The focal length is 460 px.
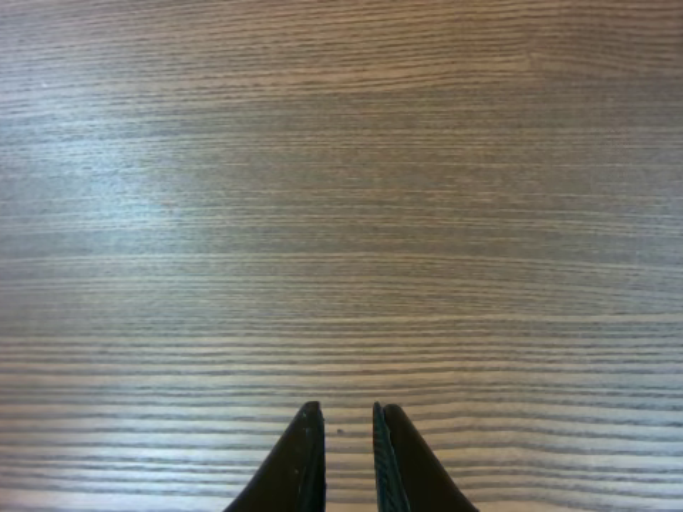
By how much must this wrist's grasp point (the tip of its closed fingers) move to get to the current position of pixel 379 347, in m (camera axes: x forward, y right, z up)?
(0.151, 0.017, -0.014)

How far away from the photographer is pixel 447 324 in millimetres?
240

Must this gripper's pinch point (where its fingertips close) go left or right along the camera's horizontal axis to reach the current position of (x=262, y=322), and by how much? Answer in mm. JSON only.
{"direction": "left", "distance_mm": 46}

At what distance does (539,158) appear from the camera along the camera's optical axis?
0.228 m

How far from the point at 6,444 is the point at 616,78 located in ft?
1.294

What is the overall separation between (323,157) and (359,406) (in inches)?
5.29

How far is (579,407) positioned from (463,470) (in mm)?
70

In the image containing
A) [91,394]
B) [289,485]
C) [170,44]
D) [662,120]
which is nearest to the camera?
[289,485]

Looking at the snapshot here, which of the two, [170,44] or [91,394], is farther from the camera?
[91,394]

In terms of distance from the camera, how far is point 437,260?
23.9 centimetres

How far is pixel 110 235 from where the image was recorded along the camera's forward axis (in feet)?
0.858

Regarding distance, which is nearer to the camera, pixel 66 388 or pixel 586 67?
pixel 586 67

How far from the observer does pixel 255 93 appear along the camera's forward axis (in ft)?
0.803

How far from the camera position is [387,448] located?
7.4cm

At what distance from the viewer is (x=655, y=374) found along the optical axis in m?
0.228

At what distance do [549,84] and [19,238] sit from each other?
0.988ft

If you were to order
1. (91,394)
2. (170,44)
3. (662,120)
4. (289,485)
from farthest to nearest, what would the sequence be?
(91,394) → (170,44) → (662,120) → (289,485)

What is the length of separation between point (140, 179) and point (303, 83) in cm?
10.4

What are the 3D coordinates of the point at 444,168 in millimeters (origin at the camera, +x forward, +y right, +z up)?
(235, 53, 45)

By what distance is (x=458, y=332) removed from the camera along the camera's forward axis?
24.0 centimetres

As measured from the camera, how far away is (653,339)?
227 millimetres

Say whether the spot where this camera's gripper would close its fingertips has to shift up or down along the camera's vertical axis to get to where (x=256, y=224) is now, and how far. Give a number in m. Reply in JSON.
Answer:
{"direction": "up", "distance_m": 0.052}

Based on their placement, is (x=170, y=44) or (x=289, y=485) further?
(x=170, y=44)

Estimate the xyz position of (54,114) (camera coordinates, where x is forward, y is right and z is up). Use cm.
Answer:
(26.1, -15.9, 7.9)

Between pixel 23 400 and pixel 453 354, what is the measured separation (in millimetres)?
250

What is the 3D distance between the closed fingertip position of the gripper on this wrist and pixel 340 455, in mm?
175

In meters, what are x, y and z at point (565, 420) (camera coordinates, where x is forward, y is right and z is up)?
(0.235, 0.117, -0.086)
